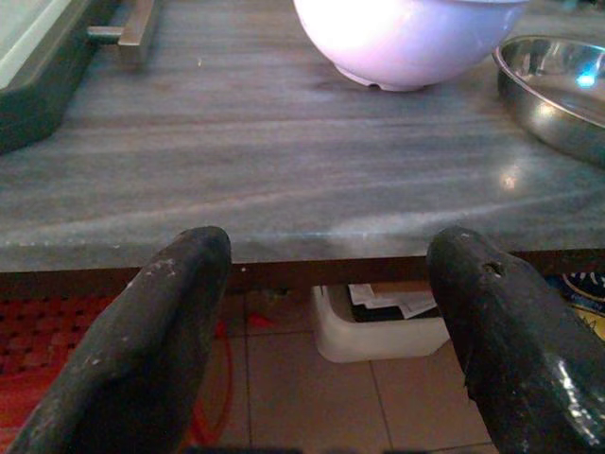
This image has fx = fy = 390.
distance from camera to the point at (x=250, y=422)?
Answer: 764 mm
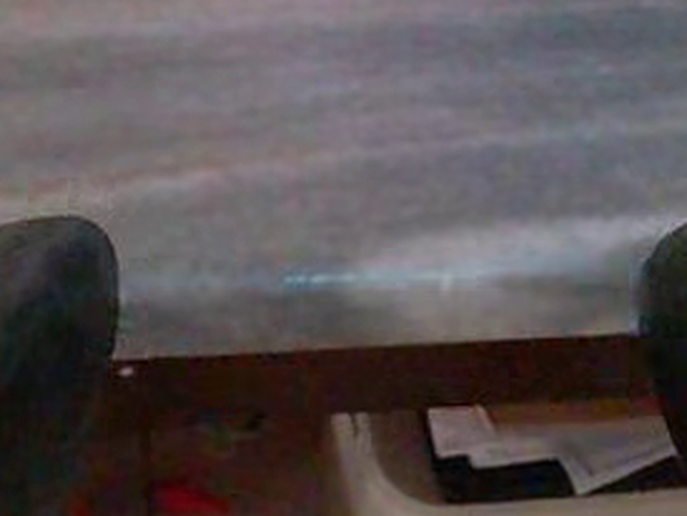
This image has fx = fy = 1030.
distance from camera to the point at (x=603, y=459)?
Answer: 674 mm
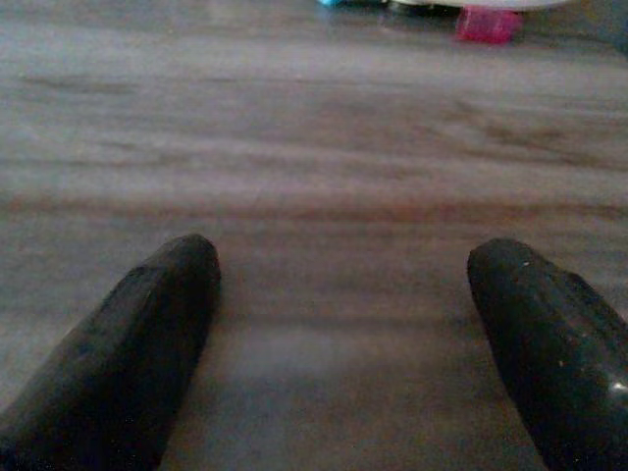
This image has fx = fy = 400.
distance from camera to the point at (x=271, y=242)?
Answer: 109 mm
